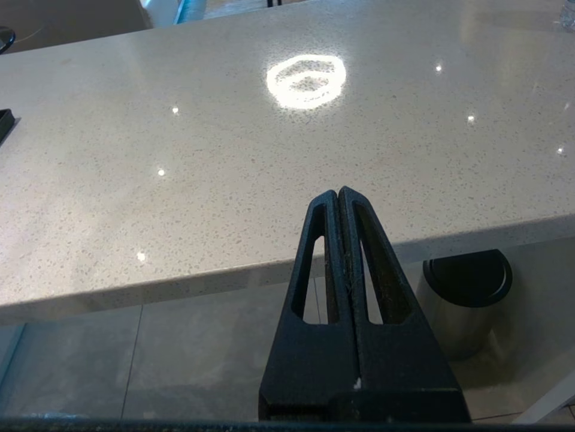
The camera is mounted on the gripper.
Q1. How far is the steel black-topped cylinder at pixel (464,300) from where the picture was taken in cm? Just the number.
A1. 82.5

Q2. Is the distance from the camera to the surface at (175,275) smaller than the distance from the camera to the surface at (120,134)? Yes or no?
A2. Yes

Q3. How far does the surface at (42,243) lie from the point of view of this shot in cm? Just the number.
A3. 41.3

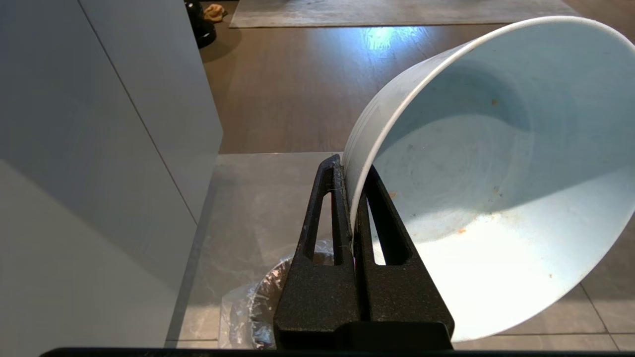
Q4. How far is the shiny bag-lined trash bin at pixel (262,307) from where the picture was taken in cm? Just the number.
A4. 48.7

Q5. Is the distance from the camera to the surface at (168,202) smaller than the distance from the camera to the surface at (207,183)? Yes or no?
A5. Yes

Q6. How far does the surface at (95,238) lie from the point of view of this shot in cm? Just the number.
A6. 43.2

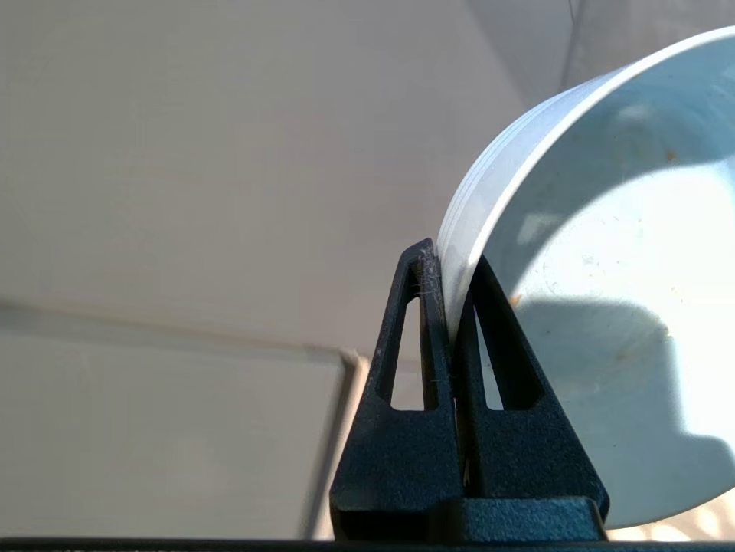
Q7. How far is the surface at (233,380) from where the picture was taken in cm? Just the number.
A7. 23.6

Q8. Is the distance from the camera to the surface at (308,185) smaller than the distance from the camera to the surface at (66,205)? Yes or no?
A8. No

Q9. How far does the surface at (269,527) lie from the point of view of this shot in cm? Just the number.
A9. 27.7

